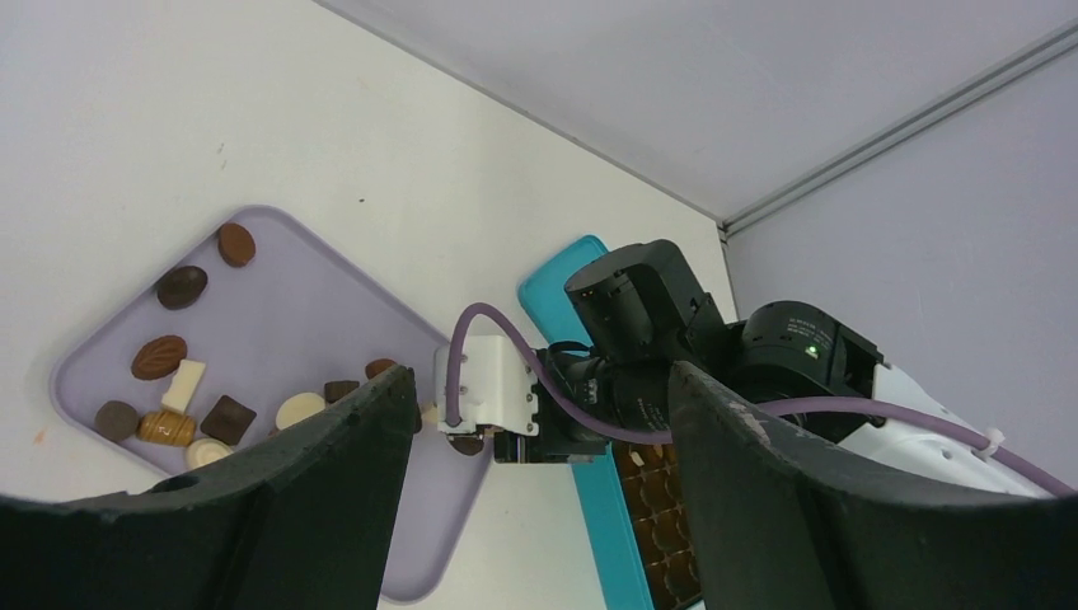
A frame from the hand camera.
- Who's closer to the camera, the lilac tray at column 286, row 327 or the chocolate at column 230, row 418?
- The chocolate.
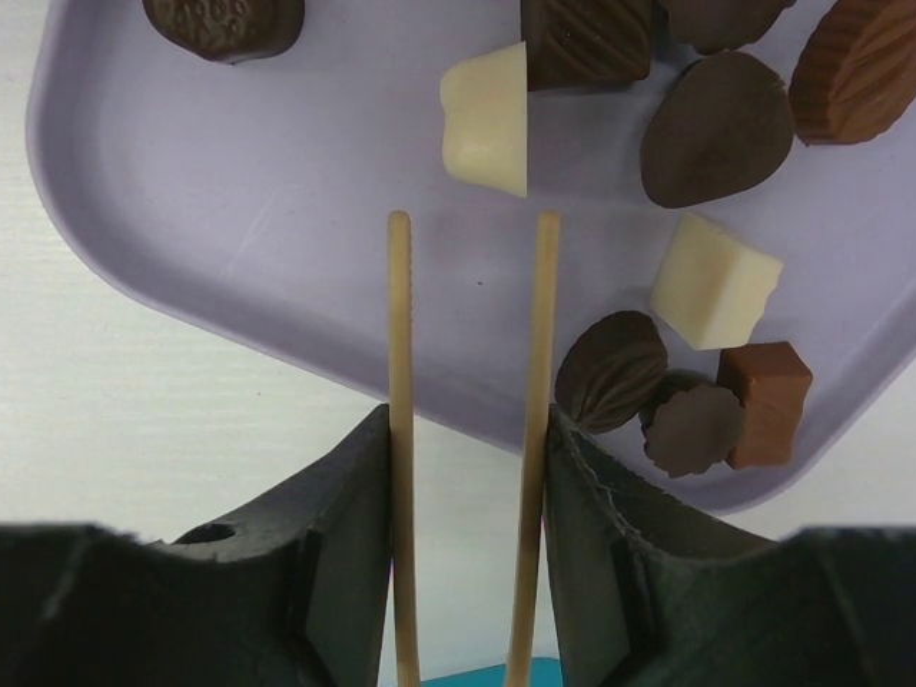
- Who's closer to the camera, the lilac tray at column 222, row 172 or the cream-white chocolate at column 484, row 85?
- The cream-white chocolate.
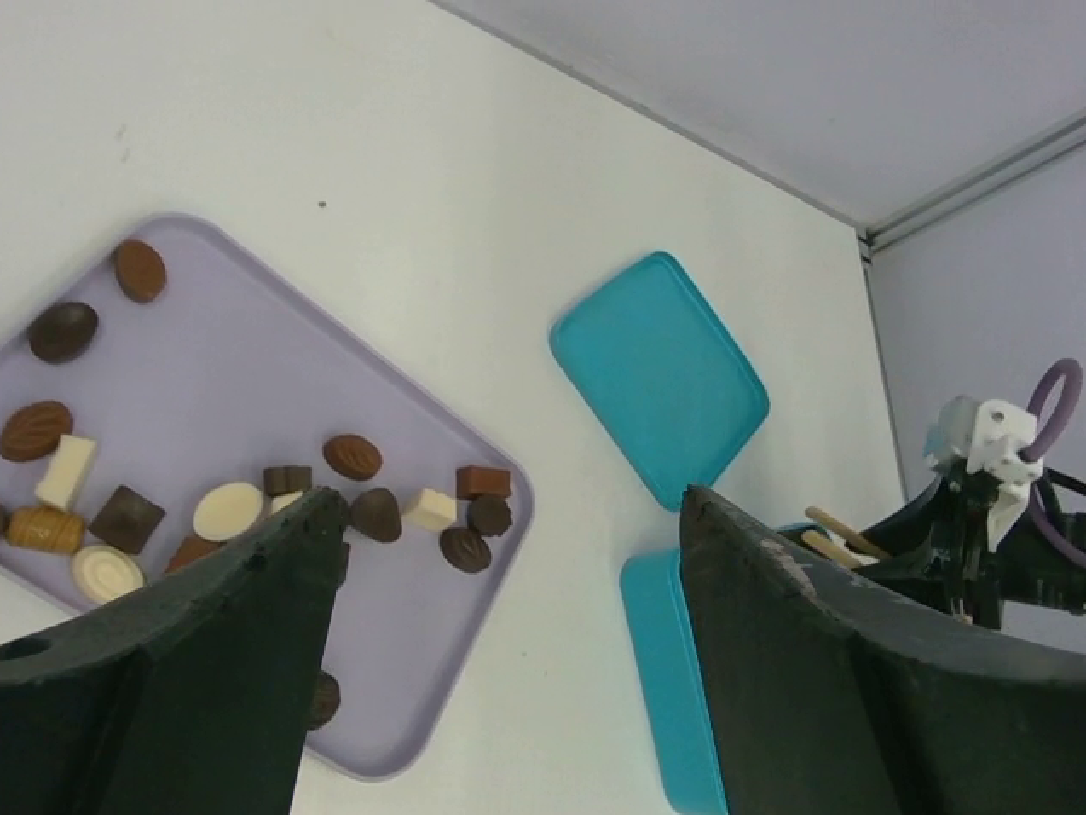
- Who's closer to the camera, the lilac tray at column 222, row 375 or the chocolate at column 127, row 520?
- The chocolate.
